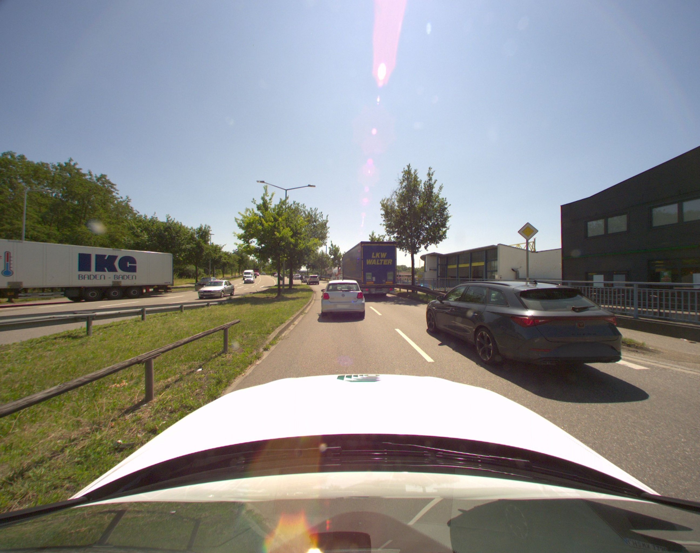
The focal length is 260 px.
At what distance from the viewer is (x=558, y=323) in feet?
12.0

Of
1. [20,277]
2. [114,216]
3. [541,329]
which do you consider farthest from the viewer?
[114,216]

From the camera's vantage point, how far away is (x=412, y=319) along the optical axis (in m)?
9.49

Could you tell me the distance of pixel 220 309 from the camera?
12222 millimetres

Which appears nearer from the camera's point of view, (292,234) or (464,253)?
(292,234)

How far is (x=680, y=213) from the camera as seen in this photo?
13.3 metres

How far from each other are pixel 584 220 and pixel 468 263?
19799 millimetres

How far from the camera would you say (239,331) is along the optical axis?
22.9 ft

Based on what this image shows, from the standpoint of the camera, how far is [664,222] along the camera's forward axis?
1396 centimetres

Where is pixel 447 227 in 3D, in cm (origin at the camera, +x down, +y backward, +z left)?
(-345, -1934, -682)

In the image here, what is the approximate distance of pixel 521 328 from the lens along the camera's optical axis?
150 inches

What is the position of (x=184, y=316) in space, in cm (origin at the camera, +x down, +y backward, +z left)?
(155, -980, 639)

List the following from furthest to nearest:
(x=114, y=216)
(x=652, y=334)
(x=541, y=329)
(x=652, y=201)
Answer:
(x=114, y=216) > (x=652, y=201) > (x=652, y=334) > (x=541, y=329)

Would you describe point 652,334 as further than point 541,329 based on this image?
Yes

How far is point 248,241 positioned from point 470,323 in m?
16.6

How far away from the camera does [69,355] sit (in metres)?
5.09

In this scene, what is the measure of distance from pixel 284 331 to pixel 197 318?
14.4 feet

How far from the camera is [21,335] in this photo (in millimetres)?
7556

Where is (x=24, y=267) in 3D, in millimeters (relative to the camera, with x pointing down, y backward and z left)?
(-453, -16251, 20483)

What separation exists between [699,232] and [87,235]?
158 feet

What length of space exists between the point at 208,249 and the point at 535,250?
44.4 m

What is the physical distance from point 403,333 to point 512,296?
3590 mm

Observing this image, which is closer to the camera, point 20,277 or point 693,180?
point 693,180
